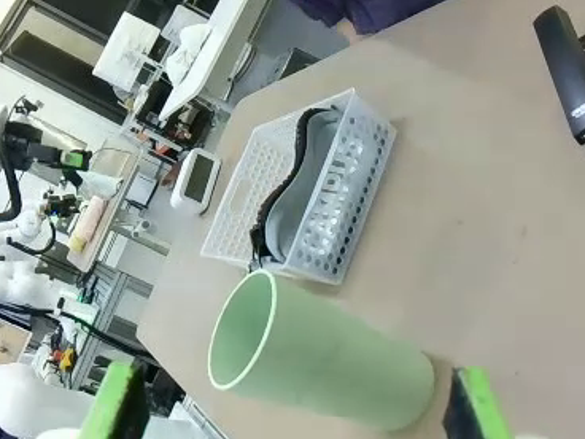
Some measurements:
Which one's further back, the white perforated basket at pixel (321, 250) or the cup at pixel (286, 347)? white perforated basket
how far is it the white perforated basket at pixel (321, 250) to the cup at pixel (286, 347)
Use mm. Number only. 248
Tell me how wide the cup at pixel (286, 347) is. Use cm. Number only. 7.6
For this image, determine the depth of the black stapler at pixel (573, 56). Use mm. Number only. 365
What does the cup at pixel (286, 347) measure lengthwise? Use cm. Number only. 17.2
